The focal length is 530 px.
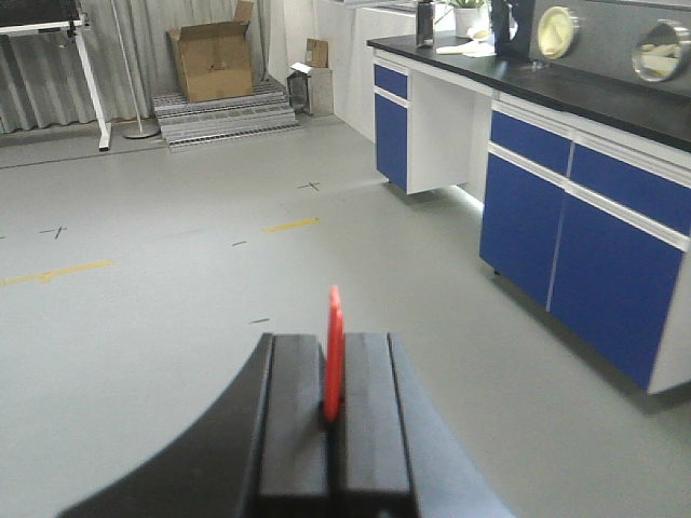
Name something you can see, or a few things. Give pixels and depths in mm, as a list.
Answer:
- red spoon [334, 346]: 102 mm

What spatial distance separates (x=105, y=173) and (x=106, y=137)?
62.1cm

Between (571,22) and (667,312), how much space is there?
0.851 m

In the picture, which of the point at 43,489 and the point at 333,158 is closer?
the point at 43,489

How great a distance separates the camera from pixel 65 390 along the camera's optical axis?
1.573 metres

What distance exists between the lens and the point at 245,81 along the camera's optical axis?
3.886 metres

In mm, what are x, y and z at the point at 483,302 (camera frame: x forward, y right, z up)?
(1870, 528, -235)

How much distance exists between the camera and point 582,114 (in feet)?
4.446

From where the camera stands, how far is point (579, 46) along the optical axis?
1.543 metres

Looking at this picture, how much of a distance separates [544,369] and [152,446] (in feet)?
3.618

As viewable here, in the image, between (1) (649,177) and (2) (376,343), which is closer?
(2) (376,343)

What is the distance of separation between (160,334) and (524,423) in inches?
45.47

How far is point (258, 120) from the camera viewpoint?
3788 millimetres

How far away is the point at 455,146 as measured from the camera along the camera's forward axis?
8.158 ft

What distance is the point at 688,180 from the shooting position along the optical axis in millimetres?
1123

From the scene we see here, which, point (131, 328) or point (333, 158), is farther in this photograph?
point (333, 158)

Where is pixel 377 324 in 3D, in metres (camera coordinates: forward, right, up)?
(1.779, 0.150, -0.297)

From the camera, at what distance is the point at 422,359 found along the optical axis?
5.302ft
